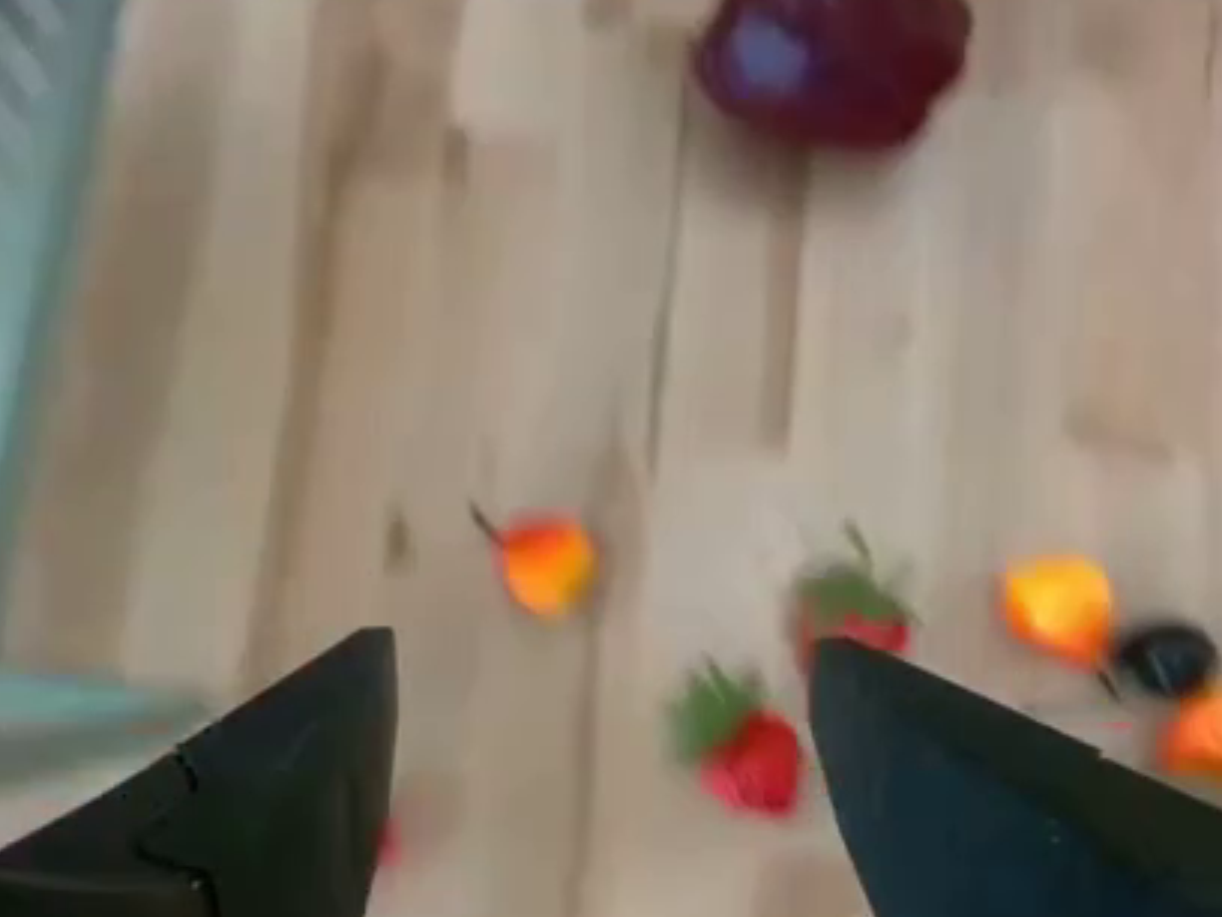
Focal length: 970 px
Let me know the depth of the strawberry at [738, 744]. (in m) Tell me briefly. Close to 0.293 metres.
Give your best guess for how wide the strawberry at [738, 744] is. (in m) Tell me briefly. Roughly 0.032 metres.
So how long's the strawberry at [738, 744]? (in m) Tell me briefly. Probably 0.048 metres.
